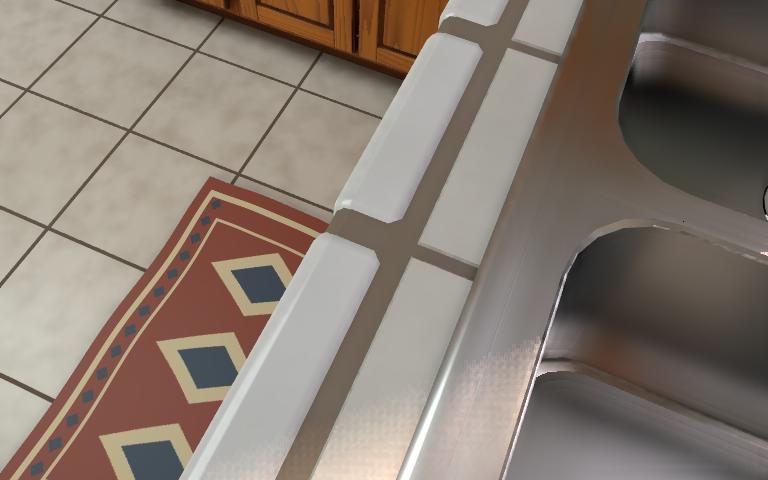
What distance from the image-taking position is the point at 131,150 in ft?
4.706

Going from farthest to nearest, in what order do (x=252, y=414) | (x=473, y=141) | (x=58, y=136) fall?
(x=58, y=136) > (x=473, y=141) > (x=252, y=414)

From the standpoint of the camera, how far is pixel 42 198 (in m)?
1.357

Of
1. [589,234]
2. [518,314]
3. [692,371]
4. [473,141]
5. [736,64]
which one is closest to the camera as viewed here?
[518,314]

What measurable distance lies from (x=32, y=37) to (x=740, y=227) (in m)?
1.808

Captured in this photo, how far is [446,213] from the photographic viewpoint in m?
0.293

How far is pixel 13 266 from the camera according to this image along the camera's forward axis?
1.272 metres

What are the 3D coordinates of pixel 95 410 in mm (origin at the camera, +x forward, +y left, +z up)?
(1127, 550, -325)

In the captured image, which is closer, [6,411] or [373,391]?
[373,391]

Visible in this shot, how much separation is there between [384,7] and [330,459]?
1.228 m

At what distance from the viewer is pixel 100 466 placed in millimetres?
1080

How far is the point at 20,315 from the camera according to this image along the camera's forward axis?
48.01 inches

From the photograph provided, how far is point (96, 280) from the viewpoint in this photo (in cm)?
126.5

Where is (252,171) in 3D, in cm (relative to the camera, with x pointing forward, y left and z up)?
(142.2, 31.6, 16.5)

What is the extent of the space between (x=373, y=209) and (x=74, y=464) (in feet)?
3.460

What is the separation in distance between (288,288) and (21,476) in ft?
3.531

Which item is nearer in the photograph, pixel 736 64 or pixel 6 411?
pixel 736 64

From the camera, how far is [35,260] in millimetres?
1281

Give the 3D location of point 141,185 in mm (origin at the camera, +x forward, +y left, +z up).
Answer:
(1387, 569, 128)

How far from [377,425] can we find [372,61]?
134.1cm

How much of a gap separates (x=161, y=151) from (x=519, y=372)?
4.445 ft

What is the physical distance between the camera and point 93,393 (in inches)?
44.94

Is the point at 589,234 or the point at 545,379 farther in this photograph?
the point at 545,379
